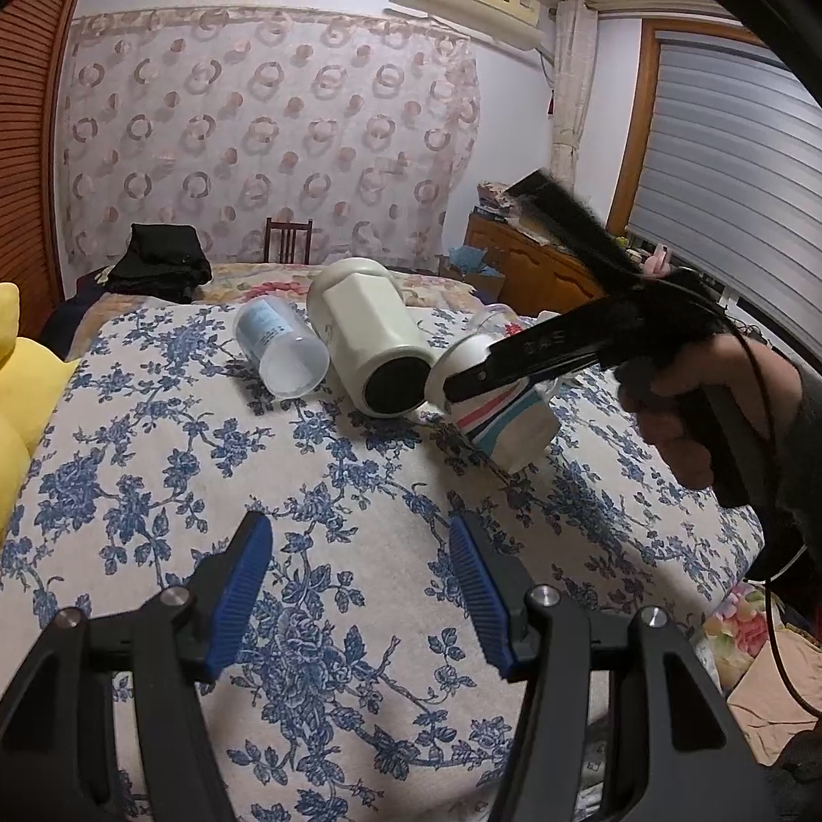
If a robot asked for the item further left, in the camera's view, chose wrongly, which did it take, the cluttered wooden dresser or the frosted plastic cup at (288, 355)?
the cluttered wooden dresser
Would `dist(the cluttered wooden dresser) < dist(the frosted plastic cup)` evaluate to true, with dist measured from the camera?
no
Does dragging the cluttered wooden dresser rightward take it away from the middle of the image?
yes
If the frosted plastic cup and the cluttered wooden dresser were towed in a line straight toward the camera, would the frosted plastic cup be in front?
yes
